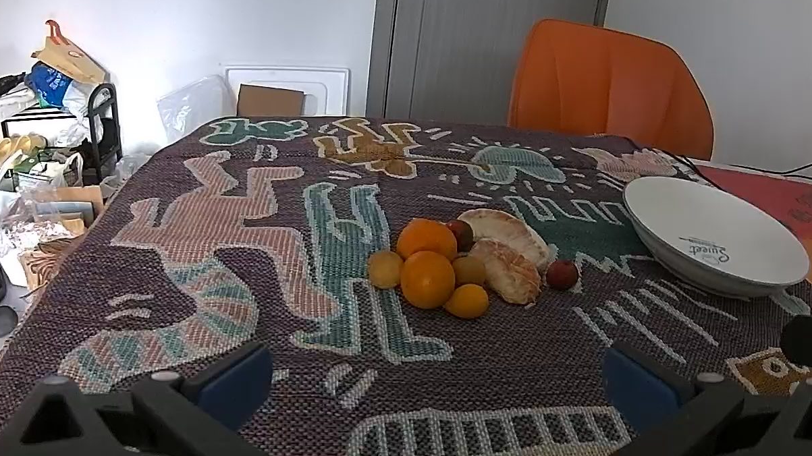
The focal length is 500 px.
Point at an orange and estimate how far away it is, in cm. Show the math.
Position in the image: (425, 271)
Edges: (427, 251), (427, 308)
Size in the image = 308 − 251 = 57 px
Actual size ≈ 3.8 cm
Distance = focal length × actual size / size in the image = 500 × 3.8 / 57 = 33.3 cm
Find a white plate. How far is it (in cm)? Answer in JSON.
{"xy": [707, 235], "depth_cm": 48.1}
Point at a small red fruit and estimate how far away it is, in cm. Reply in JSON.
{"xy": [564, 271], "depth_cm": 37.1}
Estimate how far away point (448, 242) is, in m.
0.36
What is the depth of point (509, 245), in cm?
40.2
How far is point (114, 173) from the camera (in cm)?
160.3
